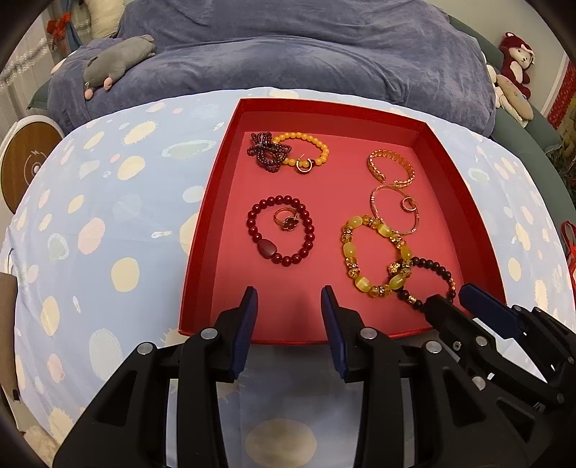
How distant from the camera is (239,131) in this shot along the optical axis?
0.228m

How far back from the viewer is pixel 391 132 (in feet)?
0.821

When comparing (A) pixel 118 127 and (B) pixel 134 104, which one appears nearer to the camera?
(A) pixel 118 127

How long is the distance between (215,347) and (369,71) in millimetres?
897

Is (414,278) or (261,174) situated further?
(261,174)

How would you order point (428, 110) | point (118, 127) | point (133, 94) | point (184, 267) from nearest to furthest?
point (184, 267) → point (118, 127) → point (133, 94) → point (428, 110)

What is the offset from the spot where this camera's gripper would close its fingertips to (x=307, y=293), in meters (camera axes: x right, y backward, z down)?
(0.015, -0.032, 0.010)

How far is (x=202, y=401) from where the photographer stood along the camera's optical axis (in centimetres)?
4.5

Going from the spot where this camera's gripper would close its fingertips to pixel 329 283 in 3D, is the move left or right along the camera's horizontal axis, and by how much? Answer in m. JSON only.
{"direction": "right", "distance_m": 0.032}

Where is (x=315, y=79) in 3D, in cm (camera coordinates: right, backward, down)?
(9.4, -62.7, -53.4)

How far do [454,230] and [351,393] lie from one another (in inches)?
7.35

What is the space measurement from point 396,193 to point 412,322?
0.136 m

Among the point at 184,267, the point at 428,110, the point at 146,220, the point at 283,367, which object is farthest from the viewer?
the point at 428,110

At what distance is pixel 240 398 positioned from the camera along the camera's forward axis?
0.121 metres

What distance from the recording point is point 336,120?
0.796 feet

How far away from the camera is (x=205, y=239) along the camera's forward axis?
0.147 meters

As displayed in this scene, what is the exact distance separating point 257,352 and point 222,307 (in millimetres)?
42

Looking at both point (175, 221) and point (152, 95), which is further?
point (152, 95)

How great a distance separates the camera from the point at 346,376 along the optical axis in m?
0.063

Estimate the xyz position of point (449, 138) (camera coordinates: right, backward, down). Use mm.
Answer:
(301, -305, -178)

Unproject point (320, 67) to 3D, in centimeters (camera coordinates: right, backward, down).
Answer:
(11.0, -60.3, -57.6)

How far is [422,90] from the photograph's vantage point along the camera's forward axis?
0.621 metres

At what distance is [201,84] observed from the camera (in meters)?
0.607

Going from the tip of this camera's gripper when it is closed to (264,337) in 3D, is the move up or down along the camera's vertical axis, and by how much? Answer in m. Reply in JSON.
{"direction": "down", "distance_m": 0.038}

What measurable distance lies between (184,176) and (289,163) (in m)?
0.116

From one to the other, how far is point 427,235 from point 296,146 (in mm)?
177

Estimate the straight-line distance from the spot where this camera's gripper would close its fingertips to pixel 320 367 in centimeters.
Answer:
6.4
